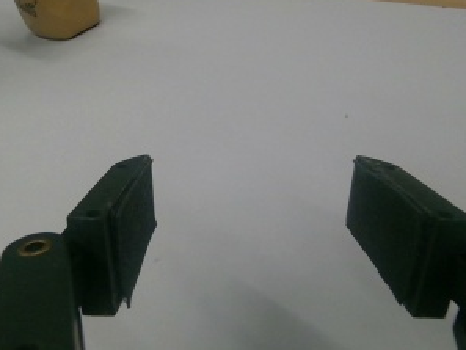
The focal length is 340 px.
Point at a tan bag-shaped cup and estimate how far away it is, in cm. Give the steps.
Location: (57, 2)
Edge pixels: (18, 9), (98, 9)
Apparent size = 98 - 18 = 80 px
Actual size: about 7.7 cm
Distance = focal length * actual size / apparent size = 340 * 7.7 / 80 = 32.7 cm
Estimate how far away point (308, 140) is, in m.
0.195
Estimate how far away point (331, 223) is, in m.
0.154
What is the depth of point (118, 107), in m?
0.244
